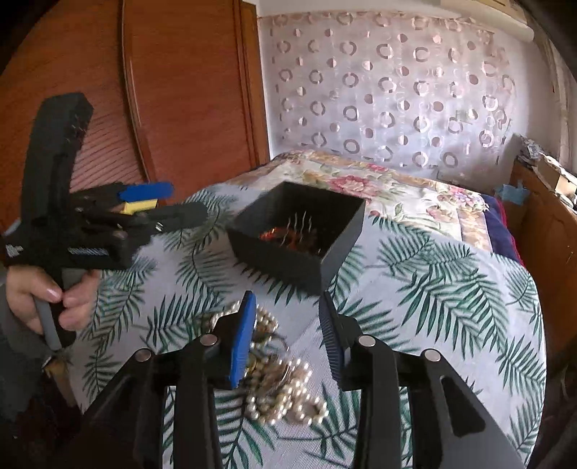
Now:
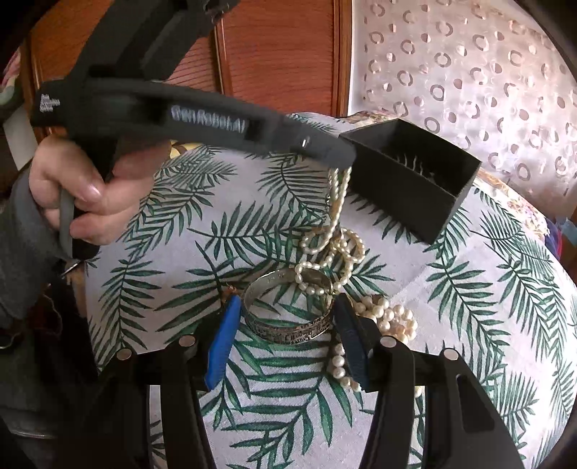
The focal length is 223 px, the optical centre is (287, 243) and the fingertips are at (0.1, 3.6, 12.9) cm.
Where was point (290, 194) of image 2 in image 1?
[200, 281]
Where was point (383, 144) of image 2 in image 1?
[270, 214]
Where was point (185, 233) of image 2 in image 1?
[130, 329]
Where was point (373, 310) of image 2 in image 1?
[269, 366]
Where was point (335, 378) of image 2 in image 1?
[253, 419]
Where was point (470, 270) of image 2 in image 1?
[363, 307]
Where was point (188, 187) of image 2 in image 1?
[125, 287]
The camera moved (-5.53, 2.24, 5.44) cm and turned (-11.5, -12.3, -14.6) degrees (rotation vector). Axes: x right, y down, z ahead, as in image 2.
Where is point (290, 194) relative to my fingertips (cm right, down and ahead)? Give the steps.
In image 1: (200, 281)
Lens distortion: too large to triangulate
Depth ≈ 22.6 cm
Right of the camera = (x - centre x) * depth / focal length = (290 - 287) * 22.6 / 223 = 0.3 cm
Down from the camera = (y - centre y) * depth / focal length = (194 - 243) * 22.6 / 223 = -5.0 cm
Offset = (right, down, depth) - fingertips = (0.3, -5.0, 22.6) - (0.1, 3.6, 12.9) = (0.2, -8.6, 9.7) cm
Would closing now pinch that exact spot? no
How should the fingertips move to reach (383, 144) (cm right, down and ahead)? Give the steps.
In image 1: (270, 214)
Lens distortion: too large to triangulate
Depth ≈ 24.4 cm
Right of the camera ≈ 12.2 cm
Down from the camera ≈ -12.6 cm
Offset = (right, down, depth) - fingertips = (12.2, -12.6, 24.4) - (0.1, 3.6, 12.9) = (12.1, -16.2, 11.5) cm
Would closing now pinch that exact spot? no
